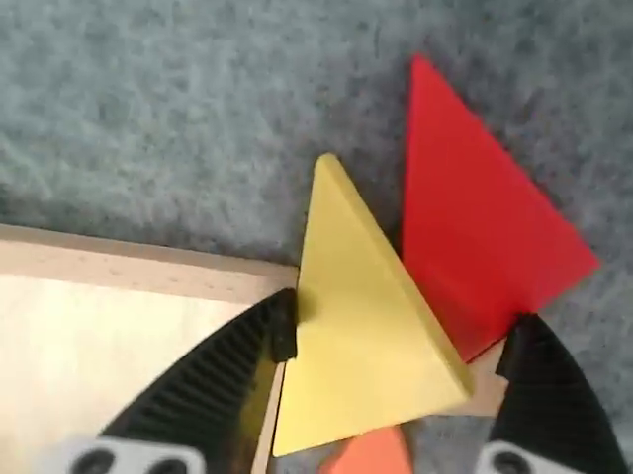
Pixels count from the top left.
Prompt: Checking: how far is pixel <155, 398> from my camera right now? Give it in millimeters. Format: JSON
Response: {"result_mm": 86}

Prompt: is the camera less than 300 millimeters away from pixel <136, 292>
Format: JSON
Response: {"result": true}

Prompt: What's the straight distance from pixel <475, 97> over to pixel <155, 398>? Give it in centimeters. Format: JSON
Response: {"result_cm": 9.0}

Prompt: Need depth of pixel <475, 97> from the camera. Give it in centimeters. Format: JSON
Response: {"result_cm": 9.8}

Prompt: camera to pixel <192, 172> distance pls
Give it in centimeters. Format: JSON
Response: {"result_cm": 10.6}

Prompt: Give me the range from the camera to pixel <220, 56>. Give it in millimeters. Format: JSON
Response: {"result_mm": 95}

